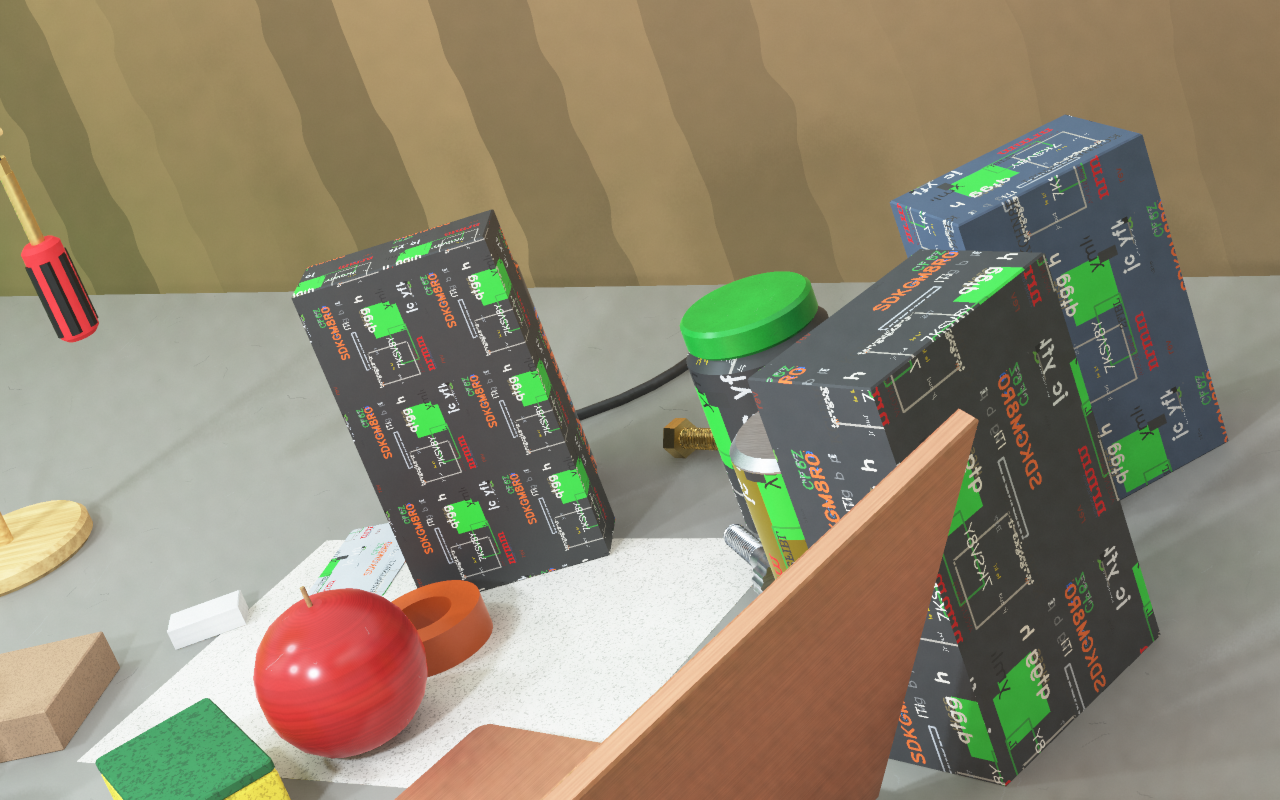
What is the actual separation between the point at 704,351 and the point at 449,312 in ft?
0.43

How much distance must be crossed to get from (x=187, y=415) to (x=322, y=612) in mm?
574

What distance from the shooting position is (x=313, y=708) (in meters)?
1.11

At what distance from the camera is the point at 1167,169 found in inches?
55.85

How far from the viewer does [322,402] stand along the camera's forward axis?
1.60 metres

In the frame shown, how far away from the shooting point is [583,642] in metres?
1.18

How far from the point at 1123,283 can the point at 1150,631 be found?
17.2 cm

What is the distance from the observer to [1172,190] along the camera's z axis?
1424 millimetres

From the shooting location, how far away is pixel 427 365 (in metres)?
1.21

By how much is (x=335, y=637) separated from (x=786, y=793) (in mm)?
323

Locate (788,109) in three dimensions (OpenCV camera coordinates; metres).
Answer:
(0.095, -0.186, 1.579)

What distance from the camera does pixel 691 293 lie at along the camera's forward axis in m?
1.55

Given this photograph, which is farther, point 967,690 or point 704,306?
point 704,306

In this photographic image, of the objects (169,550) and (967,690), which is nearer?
(967,690)

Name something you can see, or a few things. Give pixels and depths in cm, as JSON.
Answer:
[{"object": "card", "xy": [363, 562], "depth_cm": 134.7}, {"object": "screwdriver", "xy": [51, 270], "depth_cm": 142.2}]

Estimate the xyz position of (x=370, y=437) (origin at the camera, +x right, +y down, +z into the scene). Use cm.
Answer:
(-13.5, 1.9, 123.2)

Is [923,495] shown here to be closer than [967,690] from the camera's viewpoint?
Yes

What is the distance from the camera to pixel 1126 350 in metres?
1.10
